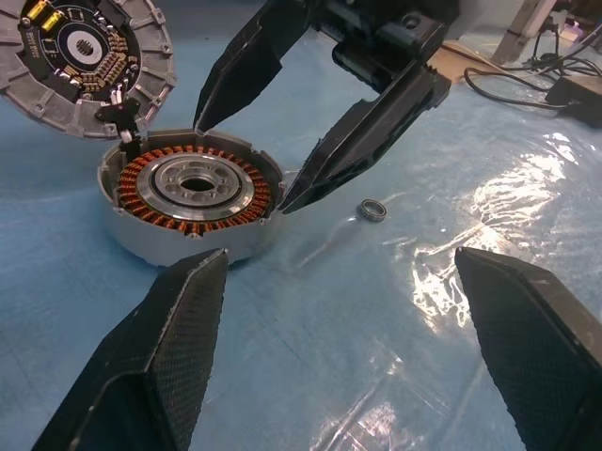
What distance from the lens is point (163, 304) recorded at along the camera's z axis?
72 millimetres

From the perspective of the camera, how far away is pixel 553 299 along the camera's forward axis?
70 mm

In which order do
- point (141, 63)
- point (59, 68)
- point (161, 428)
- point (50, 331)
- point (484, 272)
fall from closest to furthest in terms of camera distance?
point (161, 428) < point (484, 272) < point (50, 331) < point (59, 68) < point (141, 63)

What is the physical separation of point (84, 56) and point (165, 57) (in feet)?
0.139

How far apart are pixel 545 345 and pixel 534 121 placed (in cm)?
59.5

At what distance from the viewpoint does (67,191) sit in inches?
8.37

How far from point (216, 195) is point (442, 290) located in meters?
0.145

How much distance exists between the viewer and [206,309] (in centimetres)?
8.9

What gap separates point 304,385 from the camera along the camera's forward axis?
160mm

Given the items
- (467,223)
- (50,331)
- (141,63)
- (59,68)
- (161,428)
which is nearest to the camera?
(161,428)

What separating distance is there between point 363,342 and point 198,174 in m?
0.125

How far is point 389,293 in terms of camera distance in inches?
8.44

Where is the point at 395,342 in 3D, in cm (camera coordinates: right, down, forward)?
(4.7, 5.8, 18.9)

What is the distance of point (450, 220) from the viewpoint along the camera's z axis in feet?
0.944

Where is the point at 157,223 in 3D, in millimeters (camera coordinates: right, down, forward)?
(-67, -3, 168)

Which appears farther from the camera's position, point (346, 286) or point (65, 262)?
point (346, 286)

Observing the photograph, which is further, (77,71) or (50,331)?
(77,71)

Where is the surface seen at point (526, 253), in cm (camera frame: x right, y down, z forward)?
(16.9, 1.9, 28.1)

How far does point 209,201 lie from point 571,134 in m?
0.581

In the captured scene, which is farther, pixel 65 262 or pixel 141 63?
pixel 141 63

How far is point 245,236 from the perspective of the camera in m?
0.179

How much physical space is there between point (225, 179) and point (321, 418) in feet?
0.417

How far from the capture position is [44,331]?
0.150 m
